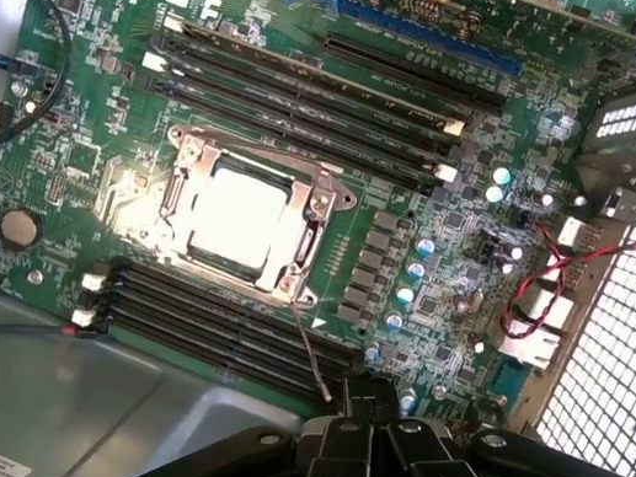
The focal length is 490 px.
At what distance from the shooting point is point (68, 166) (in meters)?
0.259

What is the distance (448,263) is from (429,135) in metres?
0.064

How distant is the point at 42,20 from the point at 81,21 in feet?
0.069

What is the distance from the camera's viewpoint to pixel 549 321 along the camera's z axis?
0.214m

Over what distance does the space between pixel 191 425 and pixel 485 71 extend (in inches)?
8.59

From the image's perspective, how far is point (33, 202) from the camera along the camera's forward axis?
10.42 inches

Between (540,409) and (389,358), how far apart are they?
7.6 centimetres

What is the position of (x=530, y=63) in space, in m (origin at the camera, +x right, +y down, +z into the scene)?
(0.093, -0.076, 0.208)

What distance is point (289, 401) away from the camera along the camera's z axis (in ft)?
0.857

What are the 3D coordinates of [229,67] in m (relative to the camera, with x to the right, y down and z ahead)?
(-0.043, -0.084, 0.239)

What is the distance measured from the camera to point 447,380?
0.252 metres

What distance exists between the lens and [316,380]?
0.255 metres

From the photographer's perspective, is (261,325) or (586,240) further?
(261,325)

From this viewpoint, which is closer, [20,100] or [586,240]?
[586,240]

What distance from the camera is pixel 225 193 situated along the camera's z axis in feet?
0.798

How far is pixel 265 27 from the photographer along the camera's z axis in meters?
0.238

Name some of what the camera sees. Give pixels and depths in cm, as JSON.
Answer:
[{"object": "thin socket lever", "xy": [308, 352], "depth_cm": 25.3}, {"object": "cpu", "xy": [238, 215], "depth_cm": 24.4}]

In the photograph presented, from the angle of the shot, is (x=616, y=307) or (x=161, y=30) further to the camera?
(x=161, y=30)
